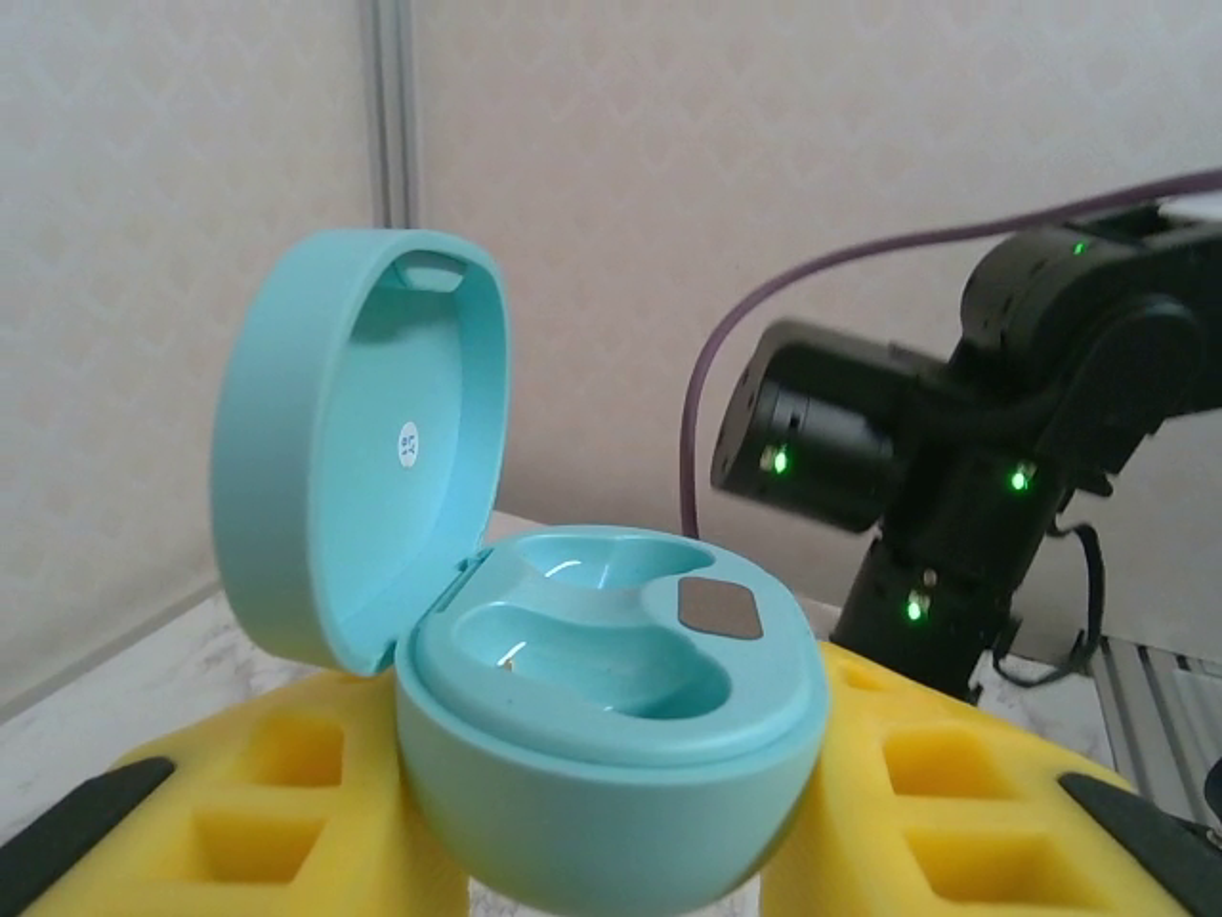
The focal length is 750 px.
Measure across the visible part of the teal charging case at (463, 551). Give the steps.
Physical size ≈ 5.9 cm
Endpoints: (249, 312), (751, 873)
Size in the image = √((751 − 249)² + (873 − 312)²) = 753 px
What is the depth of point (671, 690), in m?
0.067
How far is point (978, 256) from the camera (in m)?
0.593
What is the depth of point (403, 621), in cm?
7.3
